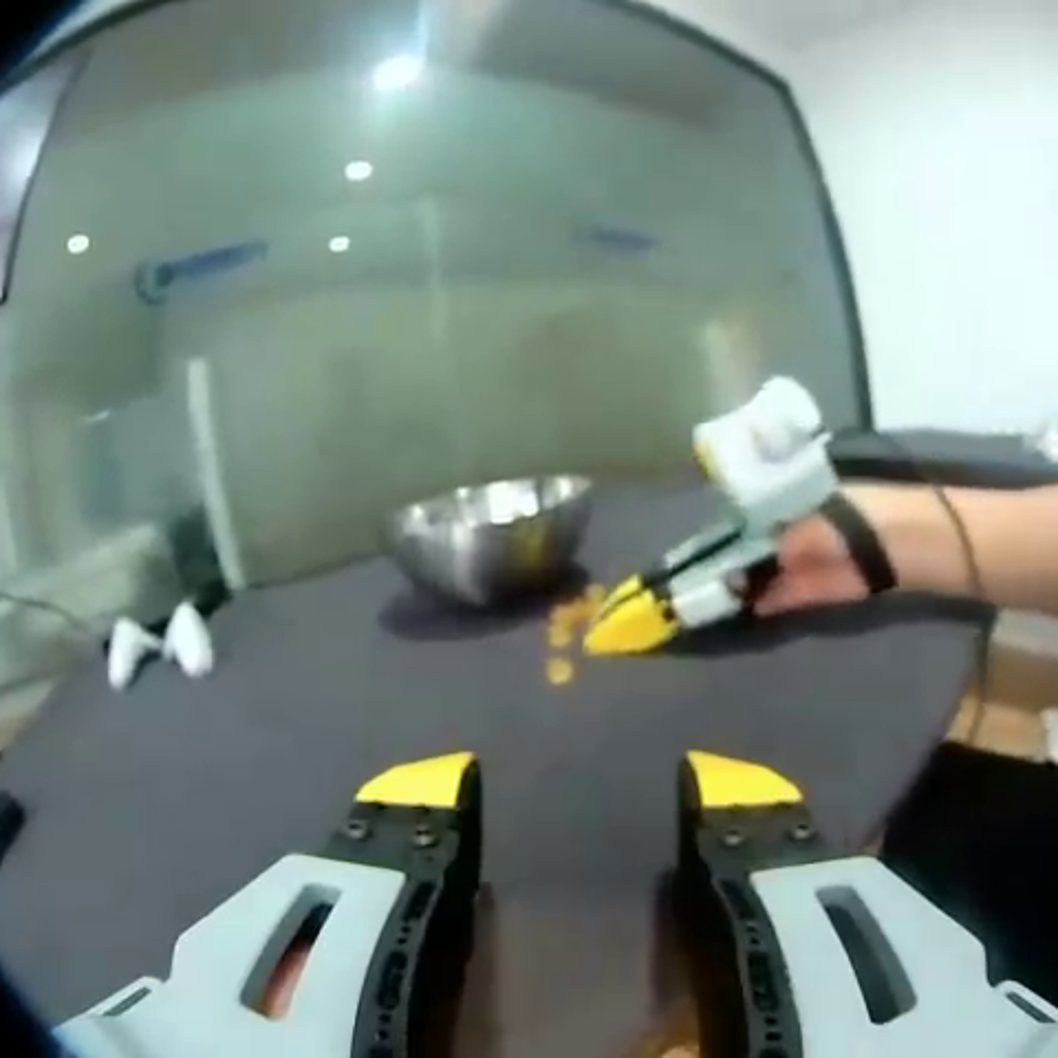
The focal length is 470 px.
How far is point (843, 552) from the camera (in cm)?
25.1
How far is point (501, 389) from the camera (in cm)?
76.1
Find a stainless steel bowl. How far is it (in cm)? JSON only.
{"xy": [486, 545], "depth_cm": 32.9}
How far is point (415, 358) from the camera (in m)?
0.68
